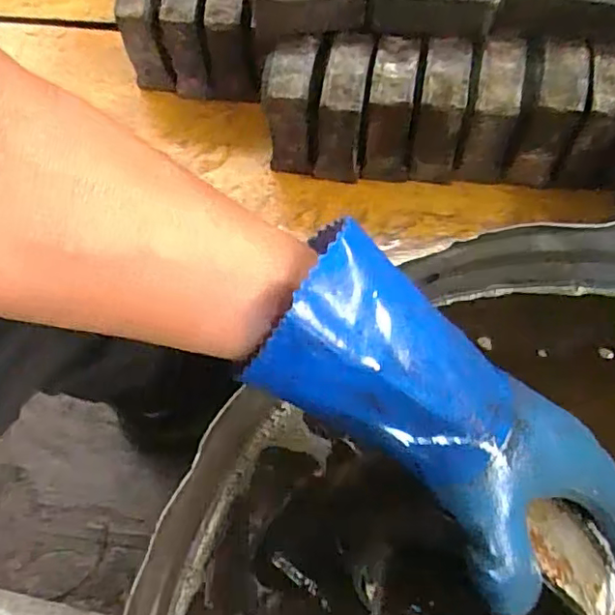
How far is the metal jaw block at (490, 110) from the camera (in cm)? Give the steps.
Endpoints: (511, 39), (479, 181)
True span ≈ 22.6 cm
Span in the image = sqrt((511 - 479)^2 + (181 - 39)^2) = 146 px
Focal length ≈ 590 px
Distance = focal length * true span / span in the image = 590 * 22.6 / 146 = 91.3 cm
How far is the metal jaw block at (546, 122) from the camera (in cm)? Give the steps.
Endpoints: (567, 41), (535, 187)
True span ≈ 22.7 cm
Span in the image = sqrt((567 - 535)^2 + (187 - 41)^2) = 149 px
Distance = focal length * true span / span in the image = 590 * 22.7 / 149 = 89.9 cm
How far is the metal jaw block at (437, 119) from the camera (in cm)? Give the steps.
Endpoints: (453, 38), (430, 181)
True span ≈ 22.6 cm
Span in the image = sqrt((453 - 430)^2 + (181 - 38)^2) = 145 px
Distance = focal length * true span / span in the image = 590 * 22.6 / 145 = 92.0 cm
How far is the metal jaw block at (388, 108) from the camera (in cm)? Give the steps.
Endpoints: (398, 37), (382, 179)
True span ≈ 22.6 cm
Span in the image = sqrt((398 - 382)^2 + (179 - 37)^2) = 143 px
Distance = focal length * true span / span in the image = 590 * 22.6 / 143 = 93.2 cm
